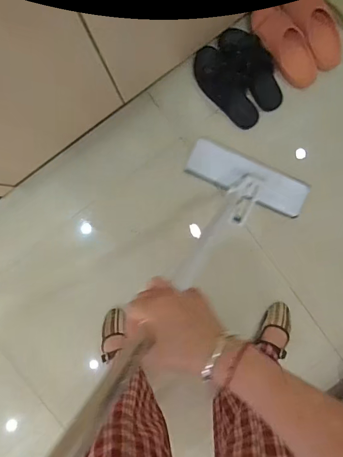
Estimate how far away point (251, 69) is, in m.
1.009
